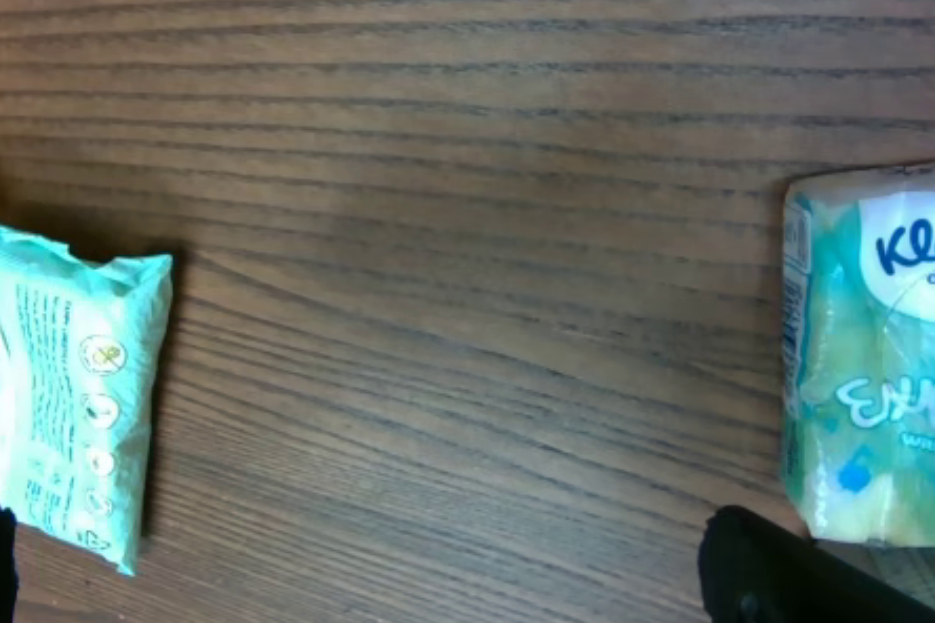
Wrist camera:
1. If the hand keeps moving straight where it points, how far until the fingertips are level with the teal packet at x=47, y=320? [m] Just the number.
0.093
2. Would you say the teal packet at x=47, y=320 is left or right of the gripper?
left
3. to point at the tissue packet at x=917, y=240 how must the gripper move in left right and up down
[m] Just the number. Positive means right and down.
(0.097, -0.029)
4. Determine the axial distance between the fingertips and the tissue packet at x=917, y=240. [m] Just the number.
0.043
